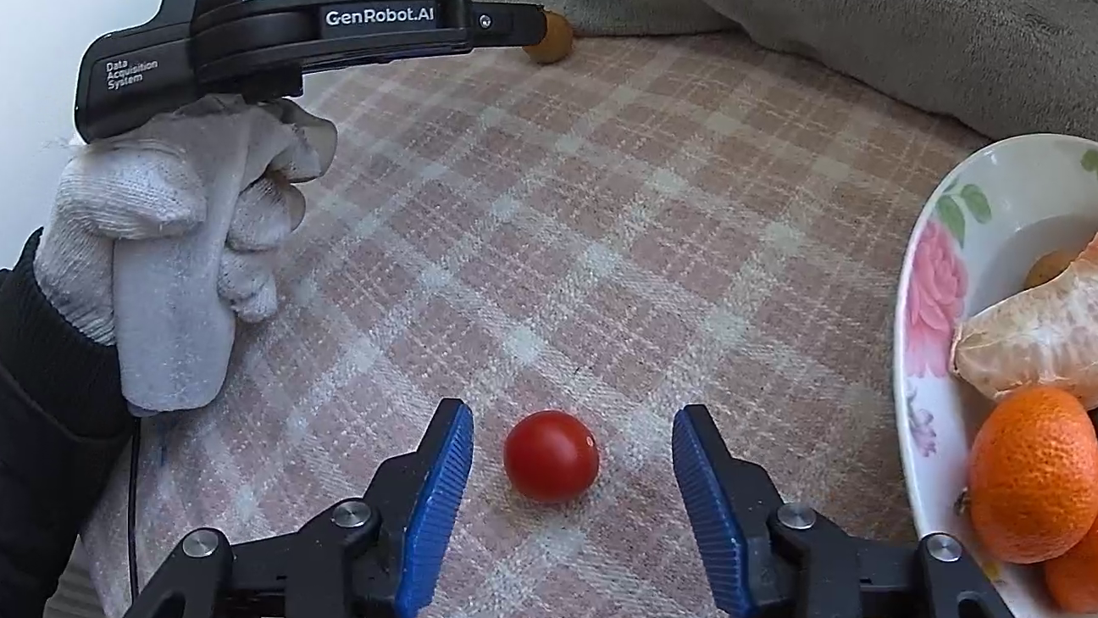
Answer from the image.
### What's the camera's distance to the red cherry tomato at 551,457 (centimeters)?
About 12.5cm.

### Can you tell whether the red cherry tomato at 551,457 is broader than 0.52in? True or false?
True.

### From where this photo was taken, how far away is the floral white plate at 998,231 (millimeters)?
About 116mm.

